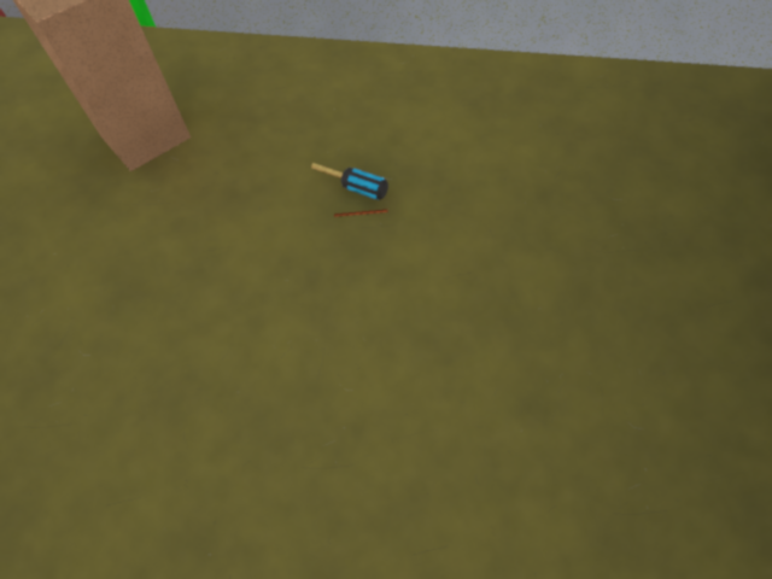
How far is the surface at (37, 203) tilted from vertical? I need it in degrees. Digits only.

90

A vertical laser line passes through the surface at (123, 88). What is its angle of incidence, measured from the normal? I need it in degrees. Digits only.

90

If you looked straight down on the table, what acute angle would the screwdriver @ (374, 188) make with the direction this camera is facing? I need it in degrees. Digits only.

62

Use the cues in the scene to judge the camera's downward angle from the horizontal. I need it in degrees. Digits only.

60

